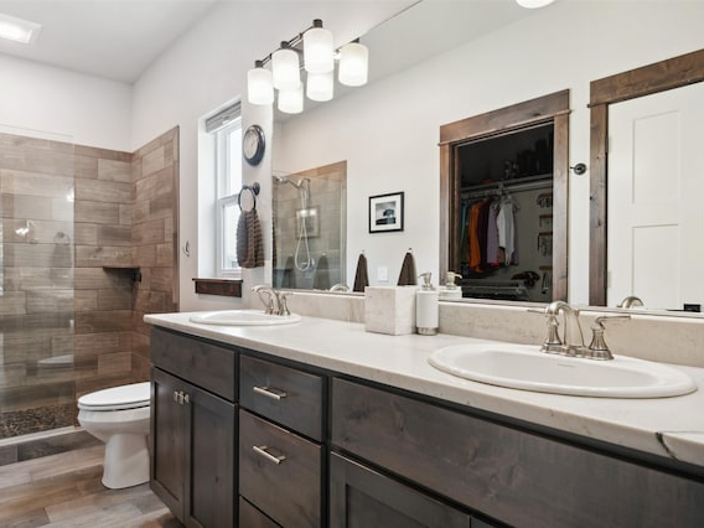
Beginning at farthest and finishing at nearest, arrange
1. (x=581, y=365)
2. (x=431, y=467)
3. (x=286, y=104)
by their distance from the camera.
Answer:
1. (x=286, y=104)
2. (x=581, y=365)
3. (x=431, y=467)

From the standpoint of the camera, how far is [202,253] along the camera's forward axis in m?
2.84

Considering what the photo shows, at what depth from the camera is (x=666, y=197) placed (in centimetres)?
108

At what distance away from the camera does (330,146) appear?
2.00m

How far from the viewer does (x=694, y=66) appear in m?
1.05

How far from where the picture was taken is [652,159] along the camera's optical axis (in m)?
1.11

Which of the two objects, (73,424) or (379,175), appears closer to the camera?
(379,175)

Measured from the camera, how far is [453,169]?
1515 mm

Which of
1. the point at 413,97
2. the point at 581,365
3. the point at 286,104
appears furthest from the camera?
the point at 286,104

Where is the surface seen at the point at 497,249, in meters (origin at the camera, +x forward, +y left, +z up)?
(1.40, -0.44, 0.04)

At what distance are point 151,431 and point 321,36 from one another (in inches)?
72.9

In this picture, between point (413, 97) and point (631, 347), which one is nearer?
point (631, 347)

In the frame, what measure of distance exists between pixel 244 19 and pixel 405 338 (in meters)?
2.02

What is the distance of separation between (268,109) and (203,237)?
3.18ft

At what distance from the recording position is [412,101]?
1.65 m

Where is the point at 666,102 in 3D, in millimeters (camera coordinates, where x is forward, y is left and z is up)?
(1089, -737, 380)

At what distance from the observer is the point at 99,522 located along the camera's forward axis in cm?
194

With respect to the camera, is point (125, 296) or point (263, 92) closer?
point (263, 92)

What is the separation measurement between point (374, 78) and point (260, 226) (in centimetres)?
96

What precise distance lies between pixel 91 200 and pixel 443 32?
123 inches

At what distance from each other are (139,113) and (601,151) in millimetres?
3513

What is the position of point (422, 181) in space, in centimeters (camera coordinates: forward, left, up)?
(160, -24, 29)

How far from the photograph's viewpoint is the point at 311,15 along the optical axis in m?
2.05
